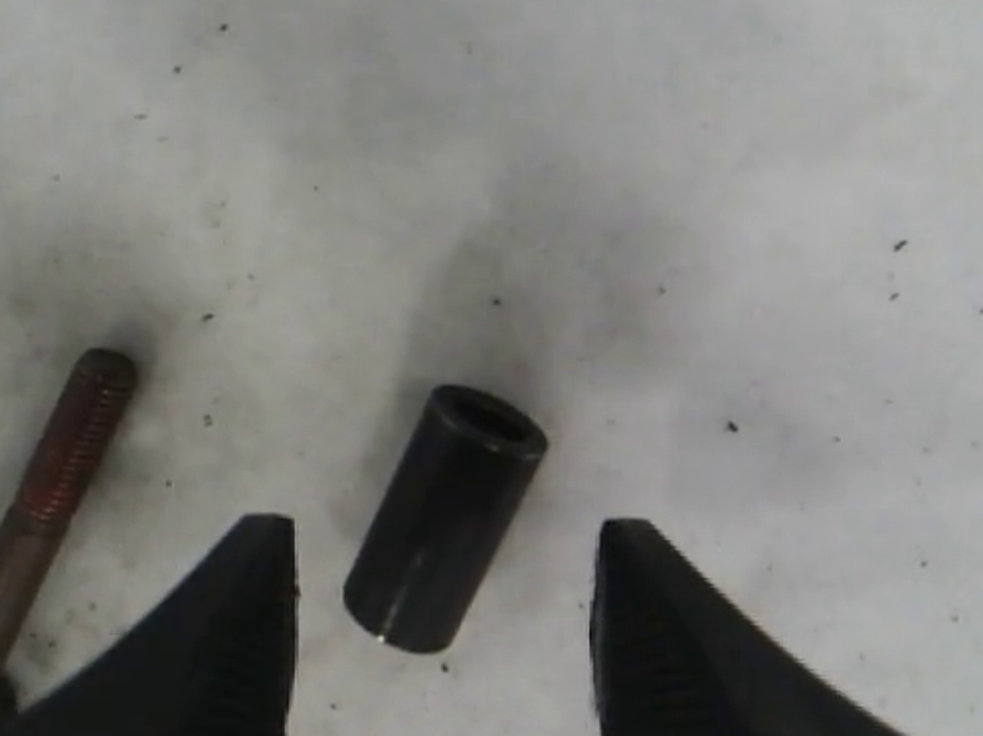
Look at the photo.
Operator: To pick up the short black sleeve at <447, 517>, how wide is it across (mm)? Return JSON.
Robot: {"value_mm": 17}
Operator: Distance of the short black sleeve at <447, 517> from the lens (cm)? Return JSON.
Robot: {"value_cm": 13.0}
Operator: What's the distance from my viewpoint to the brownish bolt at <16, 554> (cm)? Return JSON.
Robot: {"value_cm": 15.3}
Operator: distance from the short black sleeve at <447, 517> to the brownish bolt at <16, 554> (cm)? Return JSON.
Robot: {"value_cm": 7.2}
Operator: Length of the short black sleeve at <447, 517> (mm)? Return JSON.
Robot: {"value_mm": 37}
